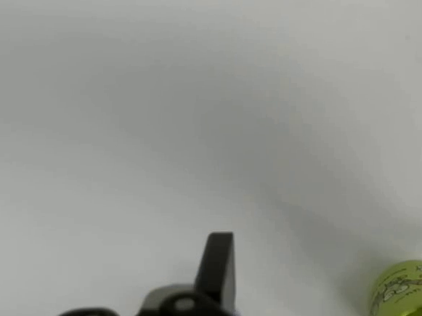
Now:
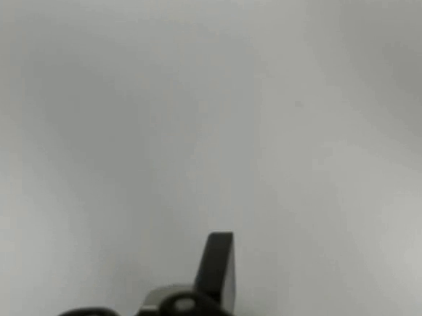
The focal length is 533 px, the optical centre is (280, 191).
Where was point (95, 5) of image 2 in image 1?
[208, 19]
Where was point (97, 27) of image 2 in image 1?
[217, 37]
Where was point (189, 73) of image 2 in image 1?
[305, 47]
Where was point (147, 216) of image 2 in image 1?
[311, 177]
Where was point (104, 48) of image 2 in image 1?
[228, 52]
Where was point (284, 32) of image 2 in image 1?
out of view
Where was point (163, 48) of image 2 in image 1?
[277, 33]
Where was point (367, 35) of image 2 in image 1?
out of view
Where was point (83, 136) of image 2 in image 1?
[238, 131]
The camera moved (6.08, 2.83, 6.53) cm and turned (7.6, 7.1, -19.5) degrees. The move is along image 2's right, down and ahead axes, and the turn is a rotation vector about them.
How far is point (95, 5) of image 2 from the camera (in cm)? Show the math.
Match in image 1: (208, 19)
Lens distortion: small
Corrected for the turn = (208, 19) rotated by (-7.6, -7.1, 19.5) degrees = (194, 66)
Disparity in x = 194 - 95 = 99 px
Pixels from centre = 194 - 280 = -86 px
Depth = (focal length * move right - pixels from centre * move ahead) / disparity = (533 * 6.08 - (-86) * 6.53) / 99 = (3240.64 - (-561.58)) / 99 = 3802.22 / 99 = 38.4 cm
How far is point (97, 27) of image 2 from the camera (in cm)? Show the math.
Match in image 1: (217, 37)
Lens distortion: small
Corrected for the turn = (217, 37) rotated by (-7.6, -7.1, 19.5) degrees = (196, 85)
Disparity in x = 196 - 97 = 99 px
Pixels from centre = 196 - 280 = -84 px
Depth = (focal length * move right - pixels from centre * move ahead) / disparity = (533 * 6.08 - (-84) * 6.53) / 99 = (3240.64 - (-548.52)) / 99 = 3789.16 / 99 = 38.3 cm
